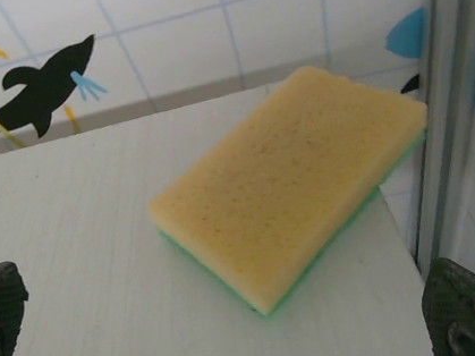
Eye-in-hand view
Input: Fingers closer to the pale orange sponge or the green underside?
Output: pale orange sponge
